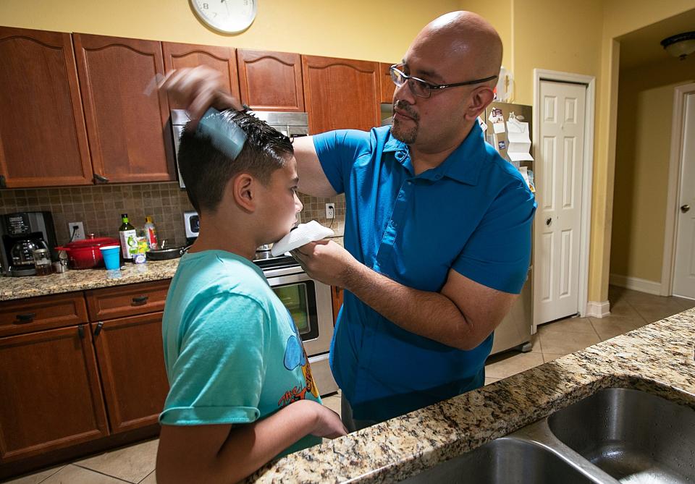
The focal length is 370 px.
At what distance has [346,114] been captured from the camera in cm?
264

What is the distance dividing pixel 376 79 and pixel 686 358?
247cm

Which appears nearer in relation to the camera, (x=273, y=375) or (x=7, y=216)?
(x=273, y=375)

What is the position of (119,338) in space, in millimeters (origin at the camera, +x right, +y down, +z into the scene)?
(-1225, 522, 2010)

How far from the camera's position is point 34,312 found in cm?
184

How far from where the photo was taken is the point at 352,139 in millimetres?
1121

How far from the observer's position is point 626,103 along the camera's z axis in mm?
4238

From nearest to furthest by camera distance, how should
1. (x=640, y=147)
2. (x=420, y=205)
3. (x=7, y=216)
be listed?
(x=420, y=205), (x=7, y=216), (x=640, y=147)

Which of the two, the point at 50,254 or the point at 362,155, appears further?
the point at 50,254

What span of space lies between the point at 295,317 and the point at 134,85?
1662mm

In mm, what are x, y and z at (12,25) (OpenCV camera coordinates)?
(-1935, -1251, 2158)

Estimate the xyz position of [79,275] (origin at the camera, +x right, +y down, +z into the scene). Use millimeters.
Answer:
(-1471, 183, 2055)

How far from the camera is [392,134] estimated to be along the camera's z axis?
968 millimetres

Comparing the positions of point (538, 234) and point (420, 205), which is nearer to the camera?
point (420, 205)

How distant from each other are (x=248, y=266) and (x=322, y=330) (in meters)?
1.84

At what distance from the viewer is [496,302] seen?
2.87ft

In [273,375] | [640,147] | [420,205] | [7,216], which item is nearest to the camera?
[273,375]

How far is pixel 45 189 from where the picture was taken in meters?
2.33

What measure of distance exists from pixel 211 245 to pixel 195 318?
0.69ft

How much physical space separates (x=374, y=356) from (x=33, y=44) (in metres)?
2.38

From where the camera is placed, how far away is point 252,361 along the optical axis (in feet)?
1.72

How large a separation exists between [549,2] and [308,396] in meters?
3.60

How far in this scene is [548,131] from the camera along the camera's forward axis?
3137mm
